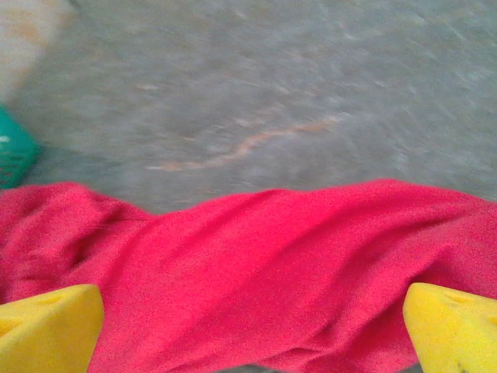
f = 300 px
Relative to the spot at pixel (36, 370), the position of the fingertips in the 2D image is higher.
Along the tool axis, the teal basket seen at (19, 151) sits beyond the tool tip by 268 mm.
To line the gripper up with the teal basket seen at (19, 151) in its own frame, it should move 275 mm to the left and 48 mm down.
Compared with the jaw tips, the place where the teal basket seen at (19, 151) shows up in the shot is higher.
